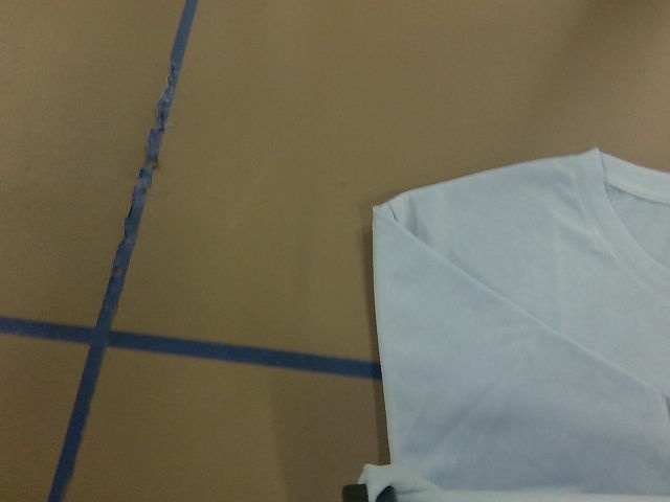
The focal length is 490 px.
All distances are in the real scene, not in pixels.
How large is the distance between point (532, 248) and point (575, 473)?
13.5cm

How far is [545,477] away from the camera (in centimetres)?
27.1

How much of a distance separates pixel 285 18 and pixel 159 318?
0.814 feet

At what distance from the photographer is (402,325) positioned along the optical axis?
0.295 metres

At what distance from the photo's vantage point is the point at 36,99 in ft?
1.151

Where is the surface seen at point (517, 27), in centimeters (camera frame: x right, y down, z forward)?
(14.3, -17.8, 38.2)

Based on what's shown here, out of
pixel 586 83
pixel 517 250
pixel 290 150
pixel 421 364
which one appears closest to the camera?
pixel 421 364

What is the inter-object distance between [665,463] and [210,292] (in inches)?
11.21

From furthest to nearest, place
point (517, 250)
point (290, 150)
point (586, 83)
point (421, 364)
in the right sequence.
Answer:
1. point (586, 83)
2. point (290, 150)
3. point (517, 250)
4. point (421, 364)

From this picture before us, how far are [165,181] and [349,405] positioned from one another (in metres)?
0.191

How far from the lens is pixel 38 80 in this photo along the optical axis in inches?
14.05

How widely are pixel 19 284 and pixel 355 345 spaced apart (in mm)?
214

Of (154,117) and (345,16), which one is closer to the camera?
(154,117)

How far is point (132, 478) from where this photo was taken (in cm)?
26.9

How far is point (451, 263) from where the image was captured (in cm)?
30.8

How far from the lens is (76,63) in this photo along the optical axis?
1.189 ft

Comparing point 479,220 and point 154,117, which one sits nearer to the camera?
point 479,220

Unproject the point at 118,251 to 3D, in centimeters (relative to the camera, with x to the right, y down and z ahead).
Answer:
(-13.9, -0.2, 31.3)

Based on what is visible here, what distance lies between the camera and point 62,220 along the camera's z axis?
0.320m

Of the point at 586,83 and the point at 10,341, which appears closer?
the point at 10,341

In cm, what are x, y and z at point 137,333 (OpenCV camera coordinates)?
(-12.0, 4.8, 29.6)

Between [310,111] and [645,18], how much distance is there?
283 mm

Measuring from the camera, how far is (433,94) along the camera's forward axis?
0.359 metres
